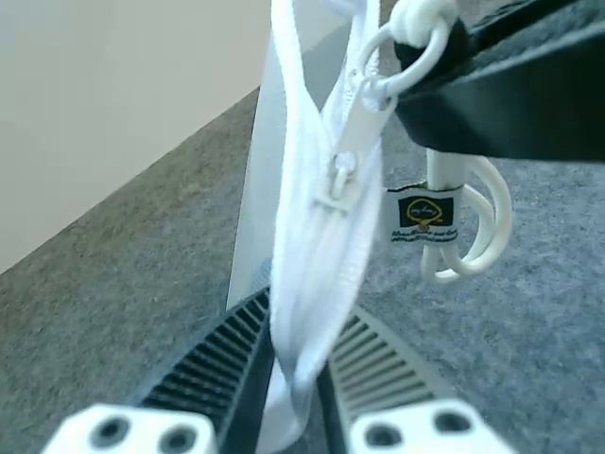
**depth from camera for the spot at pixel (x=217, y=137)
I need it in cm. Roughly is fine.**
54 centimetres or so.

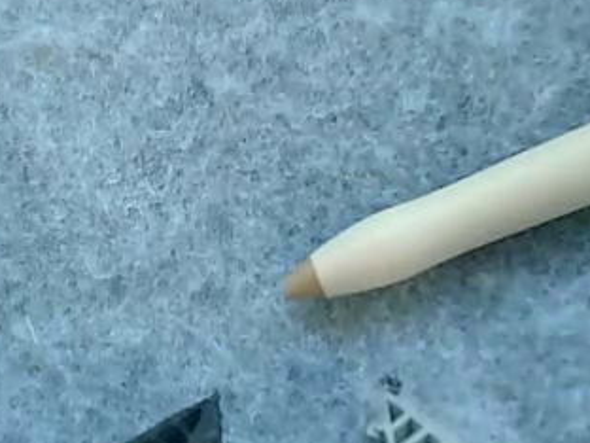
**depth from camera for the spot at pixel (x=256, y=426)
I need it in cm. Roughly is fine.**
16 centimetres or so.

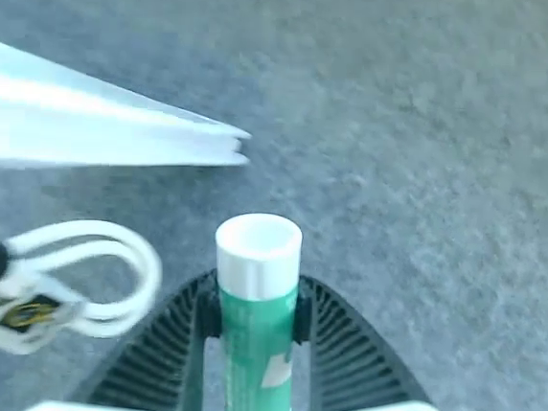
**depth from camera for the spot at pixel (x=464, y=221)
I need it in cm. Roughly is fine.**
26 centimetres or so.

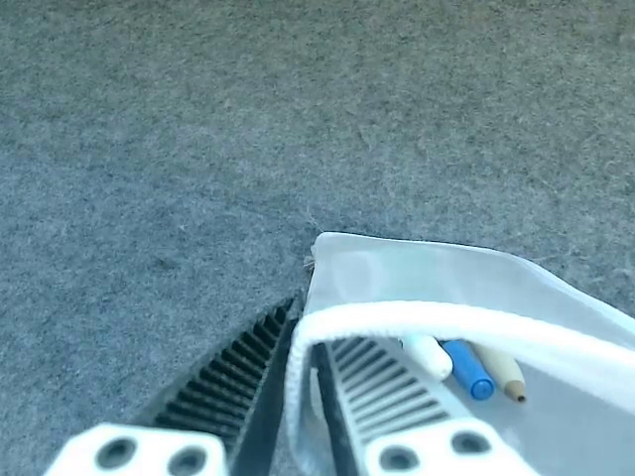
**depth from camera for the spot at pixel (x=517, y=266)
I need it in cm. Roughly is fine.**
27 centimetres or so.

